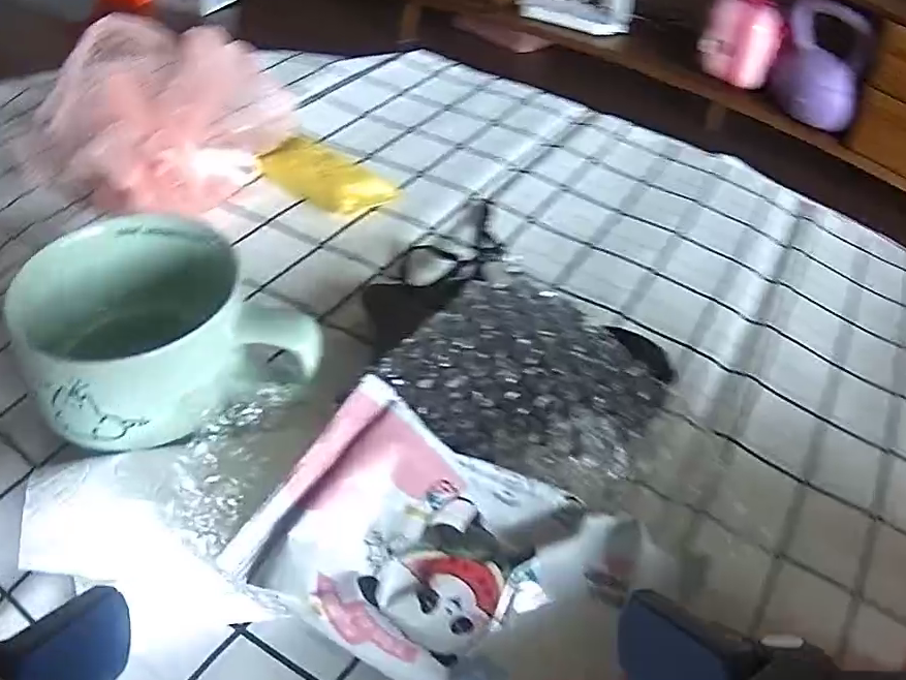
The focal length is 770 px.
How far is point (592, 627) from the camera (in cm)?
22.9
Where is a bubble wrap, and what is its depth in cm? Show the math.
Location: (511, 380)
Opposite edges: (442, 312), (625, 477)
Apparent size = sqrt((625 - 442)**2 + (477 - 312)**2) = 246 px
Physical size ~ 9.4 cm
Distance from the camera = focal length * physical size / apparent size = 770 * 9.4 / 246 = 29.4 cm
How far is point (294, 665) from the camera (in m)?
0.248
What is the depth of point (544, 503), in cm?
25.0
